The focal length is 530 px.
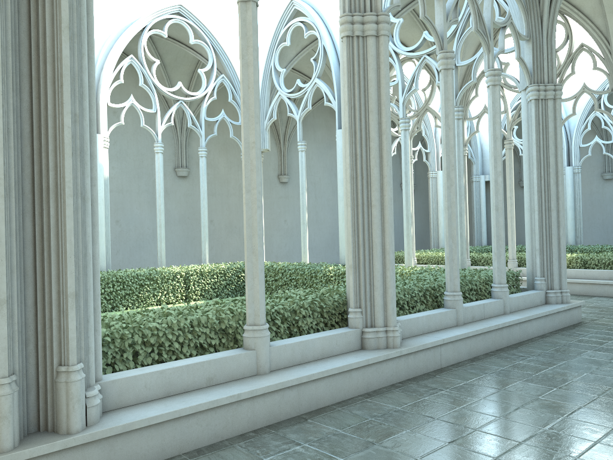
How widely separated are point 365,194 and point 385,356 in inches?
69.1

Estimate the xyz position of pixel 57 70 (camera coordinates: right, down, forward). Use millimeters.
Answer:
(-1672, -1066, 3559)

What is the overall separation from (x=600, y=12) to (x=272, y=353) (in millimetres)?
11746

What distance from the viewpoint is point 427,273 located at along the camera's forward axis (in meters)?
9.68

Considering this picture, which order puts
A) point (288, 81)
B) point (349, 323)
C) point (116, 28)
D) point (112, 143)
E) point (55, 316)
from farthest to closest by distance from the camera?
point (288, 81), point (112, 143), point (116, 28), point (349, 323), point (55, 316)

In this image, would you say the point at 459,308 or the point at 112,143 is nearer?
the point at 459,308

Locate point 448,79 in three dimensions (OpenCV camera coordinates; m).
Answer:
(1.92, -2.04, 7.19)

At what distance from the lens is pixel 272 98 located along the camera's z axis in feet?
49.7

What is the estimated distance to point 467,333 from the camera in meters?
6.65

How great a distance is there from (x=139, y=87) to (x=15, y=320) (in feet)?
51.3

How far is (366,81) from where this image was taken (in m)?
5.90

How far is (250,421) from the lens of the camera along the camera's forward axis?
14.6 ft

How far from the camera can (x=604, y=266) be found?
13.1m

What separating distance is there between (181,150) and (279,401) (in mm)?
14995

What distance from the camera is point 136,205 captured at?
17.4 m

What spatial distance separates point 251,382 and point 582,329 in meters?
6.21

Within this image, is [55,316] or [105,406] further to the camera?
[105,406]

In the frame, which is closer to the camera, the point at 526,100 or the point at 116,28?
the point at 526,100

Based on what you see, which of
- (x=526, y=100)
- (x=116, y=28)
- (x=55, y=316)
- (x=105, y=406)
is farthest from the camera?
(x=116, y=28)

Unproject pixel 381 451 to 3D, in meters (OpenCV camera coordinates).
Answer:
(0.56, 1.65, 3.96)

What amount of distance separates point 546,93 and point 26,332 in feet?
28.1

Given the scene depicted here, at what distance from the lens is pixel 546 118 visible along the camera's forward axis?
9.00 meters

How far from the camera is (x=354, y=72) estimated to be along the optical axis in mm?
5906
